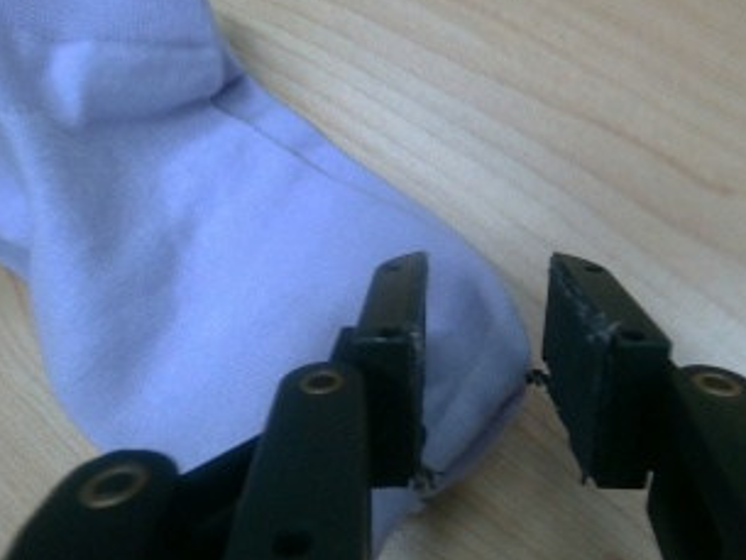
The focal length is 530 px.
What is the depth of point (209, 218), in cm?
12.1
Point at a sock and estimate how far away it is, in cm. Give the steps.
Location: (192, 228)
Endpoints: (51, 377), (298, 119)
Size in the image = sqrt((298 - 51)**2 + (377 - 119)**2) = 357 px
Real size ~ 8.5 cm
Distance = focal length * real size / size in the image = 530 * 8.5 / 357 = 12.6 cm
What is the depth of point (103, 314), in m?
0.10
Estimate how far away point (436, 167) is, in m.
0.15
